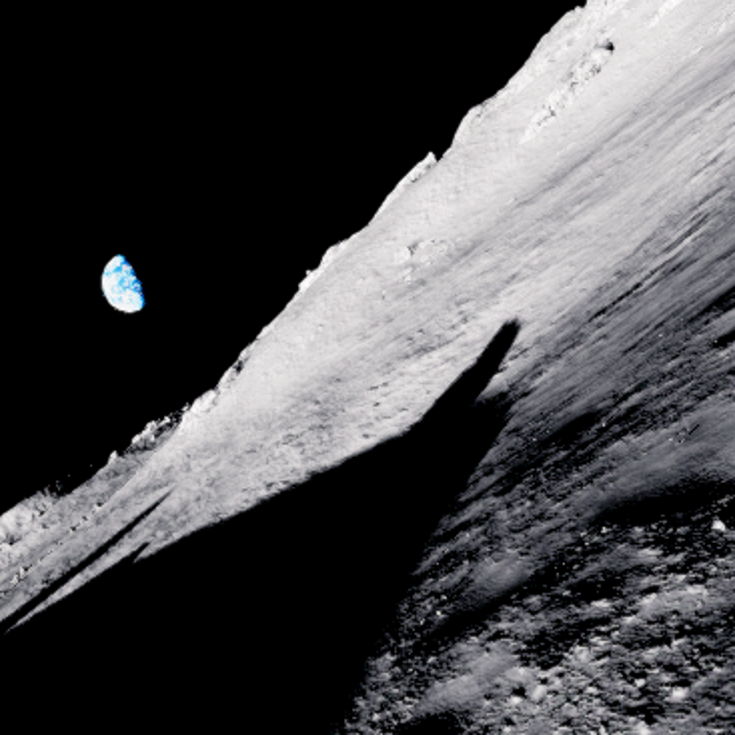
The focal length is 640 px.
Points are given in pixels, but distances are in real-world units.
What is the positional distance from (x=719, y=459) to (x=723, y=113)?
109ft

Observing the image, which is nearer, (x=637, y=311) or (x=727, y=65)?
(x=637, y=311)

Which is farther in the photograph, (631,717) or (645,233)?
(645,233)

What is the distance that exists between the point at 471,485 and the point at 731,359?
5.10 m

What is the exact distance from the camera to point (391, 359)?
46.7m

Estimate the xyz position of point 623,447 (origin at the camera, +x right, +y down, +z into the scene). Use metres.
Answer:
(2.22, 0.70, 5.54)

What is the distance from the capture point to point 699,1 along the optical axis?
59930 millimetres

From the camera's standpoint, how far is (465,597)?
5.00m

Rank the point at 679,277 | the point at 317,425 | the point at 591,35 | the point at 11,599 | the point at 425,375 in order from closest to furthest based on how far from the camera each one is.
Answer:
the point at 679,277, the point at 425,375, the point at 317,425, the point at 11,599, the point at 591,35

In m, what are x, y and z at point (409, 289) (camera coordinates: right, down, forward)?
(4.25, -7.69, 64.35)

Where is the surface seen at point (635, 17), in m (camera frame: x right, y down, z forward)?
(28.12, -36.54, 68.65)

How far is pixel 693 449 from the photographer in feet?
14.1

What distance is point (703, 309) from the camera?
27.2ft

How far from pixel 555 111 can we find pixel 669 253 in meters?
57.6

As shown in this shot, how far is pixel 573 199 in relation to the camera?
1712 inches

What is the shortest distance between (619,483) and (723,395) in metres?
1.03

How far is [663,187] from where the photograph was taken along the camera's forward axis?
29.5 meters

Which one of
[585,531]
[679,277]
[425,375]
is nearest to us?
[585,531]

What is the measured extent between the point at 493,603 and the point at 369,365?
4547cm

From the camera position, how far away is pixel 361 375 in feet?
161

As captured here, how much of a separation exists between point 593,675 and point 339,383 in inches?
1946

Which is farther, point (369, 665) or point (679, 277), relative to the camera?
point (679, 277)

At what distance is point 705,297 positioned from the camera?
902cm
